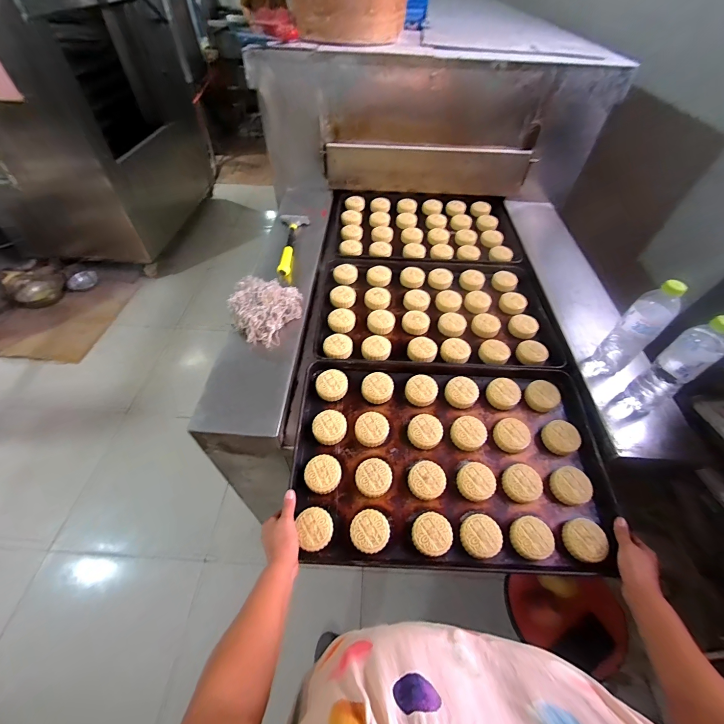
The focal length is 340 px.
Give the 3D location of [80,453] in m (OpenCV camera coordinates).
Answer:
(-1.307, 0.426, 1.559)

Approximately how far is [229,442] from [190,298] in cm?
182.6

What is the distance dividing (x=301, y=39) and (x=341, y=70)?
13.3cm

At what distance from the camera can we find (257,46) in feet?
3.149

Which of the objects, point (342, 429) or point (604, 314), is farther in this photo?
point (604, 314)

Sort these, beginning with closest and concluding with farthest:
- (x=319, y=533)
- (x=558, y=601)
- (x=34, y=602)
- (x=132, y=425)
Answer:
(x=319, y=533), (x=558, y=601), (x=34, y=602), (x=132, y=425)

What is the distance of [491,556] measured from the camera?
56.8 cm

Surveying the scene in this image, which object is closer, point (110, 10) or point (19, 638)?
point (19, 638)

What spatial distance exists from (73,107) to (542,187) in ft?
7.032

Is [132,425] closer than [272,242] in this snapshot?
No

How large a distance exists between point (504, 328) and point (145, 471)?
1.696m

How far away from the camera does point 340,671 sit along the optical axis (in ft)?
0.929

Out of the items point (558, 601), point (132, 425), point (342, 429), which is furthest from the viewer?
point (132, 425)

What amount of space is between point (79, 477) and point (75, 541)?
0.276 m

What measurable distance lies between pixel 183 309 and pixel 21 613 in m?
1.544

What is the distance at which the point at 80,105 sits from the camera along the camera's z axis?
1585mm

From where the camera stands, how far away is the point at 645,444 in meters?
0.661

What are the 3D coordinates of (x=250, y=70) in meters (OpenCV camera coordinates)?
(-0.337, -0.877, 1.012)

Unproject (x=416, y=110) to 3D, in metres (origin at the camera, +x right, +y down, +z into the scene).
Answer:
(0.173, -0.806, 1.077)

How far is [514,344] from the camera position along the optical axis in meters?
0.860

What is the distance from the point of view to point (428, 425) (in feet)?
2.244

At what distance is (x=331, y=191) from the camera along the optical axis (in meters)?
1.242

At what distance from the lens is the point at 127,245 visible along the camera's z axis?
2.166 m
